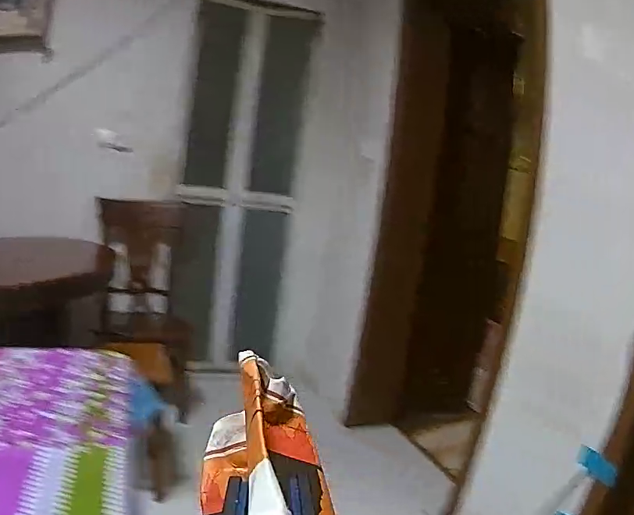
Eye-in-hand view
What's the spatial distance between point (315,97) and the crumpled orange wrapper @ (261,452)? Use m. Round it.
Measured point to point, point (315,97) and the crumpled orange wrapper @ (261,452) are 2.6 metres apart.
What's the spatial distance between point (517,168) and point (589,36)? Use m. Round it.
Measured point to point, point (517,168) and point (589,36) are 1.4 metres apart.
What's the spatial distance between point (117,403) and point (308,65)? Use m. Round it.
Measured point to point, point (117,403) and point (308,65) are 2.3 metres apart.
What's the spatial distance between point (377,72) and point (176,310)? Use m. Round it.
Measured point to point, point (377,72) and point (176,310) are 1.6 metres apart.
